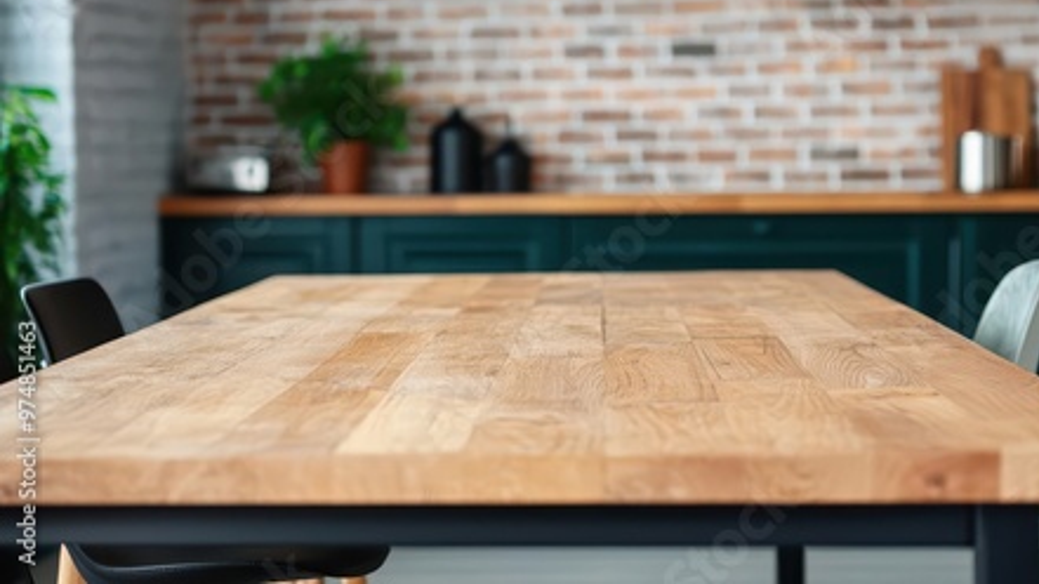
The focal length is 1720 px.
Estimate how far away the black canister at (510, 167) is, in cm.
567.6
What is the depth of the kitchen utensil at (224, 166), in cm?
551.6
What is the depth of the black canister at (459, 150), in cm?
569.1
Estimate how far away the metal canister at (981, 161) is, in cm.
545.7
